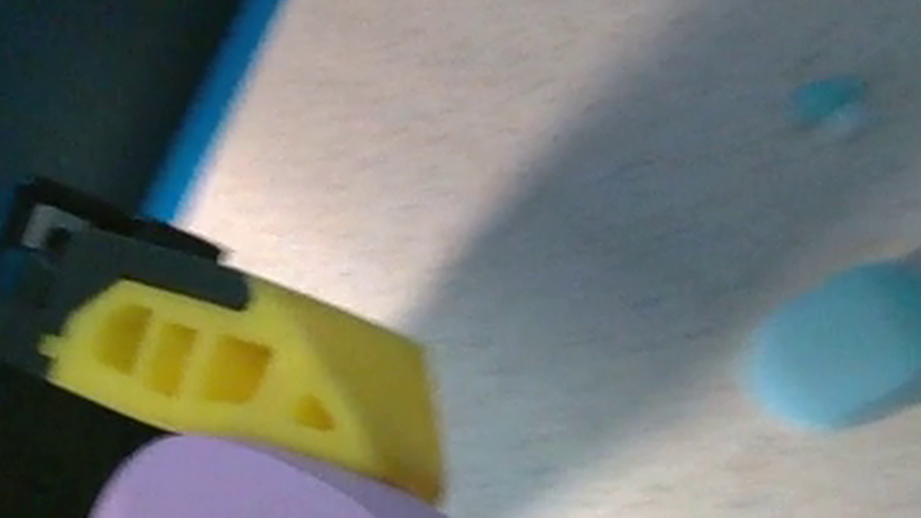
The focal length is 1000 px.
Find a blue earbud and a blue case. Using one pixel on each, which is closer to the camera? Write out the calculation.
Blue earbud: pixel (830, 105), depth ≈ 32.9 cm
Blue case: pixel (850, 345), depth ≈ 28.5 cm
Depths: 28.5 < 32.9
Closer: blue case
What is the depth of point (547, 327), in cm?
41.0
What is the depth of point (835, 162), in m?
0.334
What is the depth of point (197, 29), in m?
0.731
